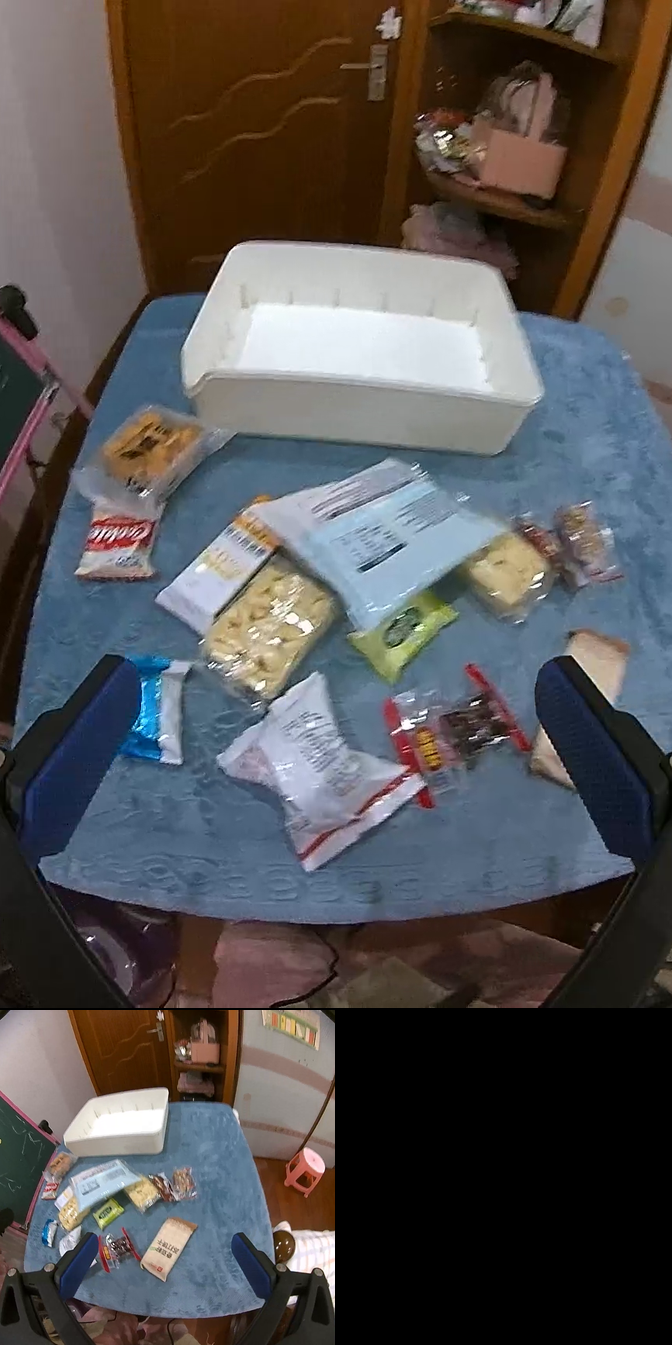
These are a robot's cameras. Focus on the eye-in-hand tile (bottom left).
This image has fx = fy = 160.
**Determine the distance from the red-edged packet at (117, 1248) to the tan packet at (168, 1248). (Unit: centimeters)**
11.3

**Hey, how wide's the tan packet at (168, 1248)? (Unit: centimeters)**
6.4

